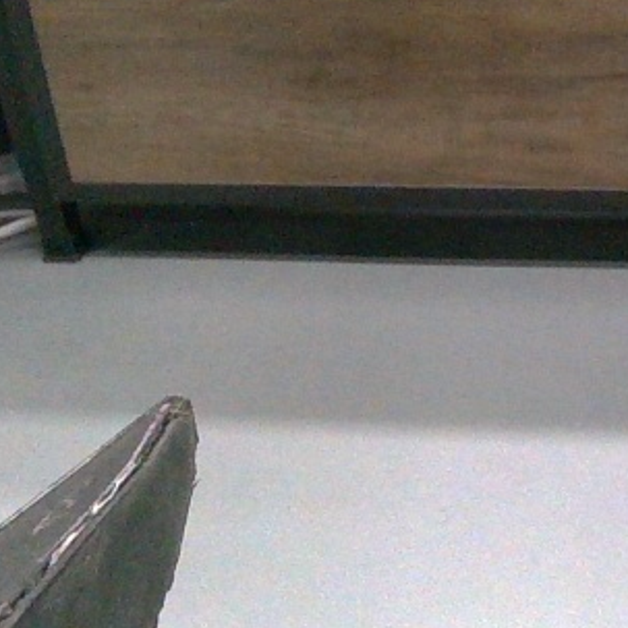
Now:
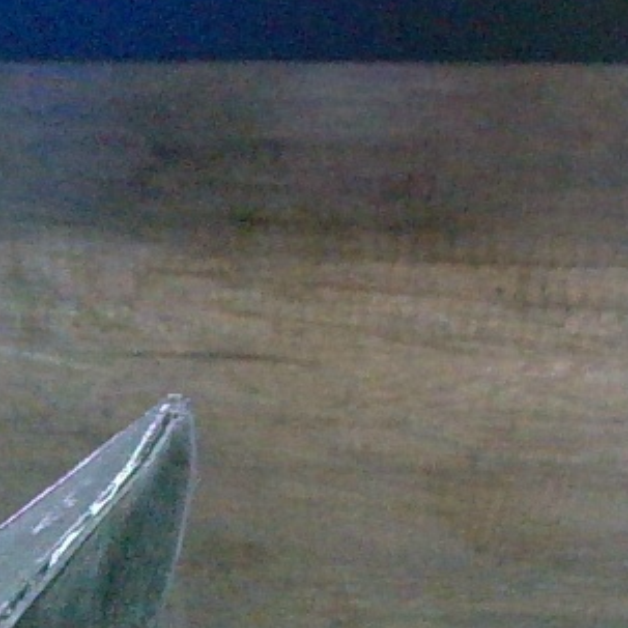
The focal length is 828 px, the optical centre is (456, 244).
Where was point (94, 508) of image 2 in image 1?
on the gripper
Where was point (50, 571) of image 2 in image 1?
on the gripper
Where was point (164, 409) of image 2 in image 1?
on the gripper
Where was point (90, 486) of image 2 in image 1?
on the gripper
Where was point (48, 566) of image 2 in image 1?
on the gripper
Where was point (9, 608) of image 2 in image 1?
on the gripper
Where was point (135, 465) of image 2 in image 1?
on the gripper
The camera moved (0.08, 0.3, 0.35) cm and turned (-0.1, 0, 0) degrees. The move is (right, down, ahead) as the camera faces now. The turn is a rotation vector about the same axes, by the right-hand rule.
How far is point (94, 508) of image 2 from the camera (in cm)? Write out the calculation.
Match in image 1: it moves with the camera, so can't triangulate
Depth ≈ 7.8 cm
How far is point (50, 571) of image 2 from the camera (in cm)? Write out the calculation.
Match in image 1: it moves with the camera, so can't triangulate
Depth ≈ 7.1 cm
